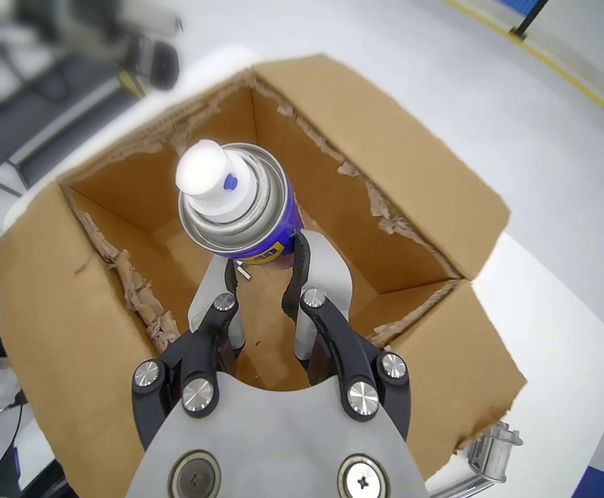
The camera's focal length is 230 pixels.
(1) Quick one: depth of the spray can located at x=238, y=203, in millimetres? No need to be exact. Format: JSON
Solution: {"estimate_mm": 79}
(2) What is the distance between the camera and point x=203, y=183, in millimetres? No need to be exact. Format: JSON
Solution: {"estimate_mm": 71}
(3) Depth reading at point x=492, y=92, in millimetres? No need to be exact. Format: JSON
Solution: {"estimate_mm": 1397}
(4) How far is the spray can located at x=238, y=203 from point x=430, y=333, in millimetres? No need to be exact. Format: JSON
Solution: {"estimate_mm": 179}
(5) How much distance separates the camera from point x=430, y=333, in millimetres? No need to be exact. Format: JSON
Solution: {"estimate_mm": 172}
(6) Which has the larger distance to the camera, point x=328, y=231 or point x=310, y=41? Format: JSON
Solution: {"estimate": "point x=310, y=41"}
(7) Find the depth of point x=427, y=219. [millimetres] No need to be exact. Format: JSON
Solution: {"estimate_mm": 194}
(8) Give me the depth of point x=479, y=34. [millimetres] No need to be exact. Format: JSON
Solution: {"estimate_mm": 1579}
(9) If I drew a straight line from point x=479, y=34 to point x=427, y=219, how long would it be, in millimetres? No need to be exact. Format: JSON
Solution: {"estimate_mm": 2559}
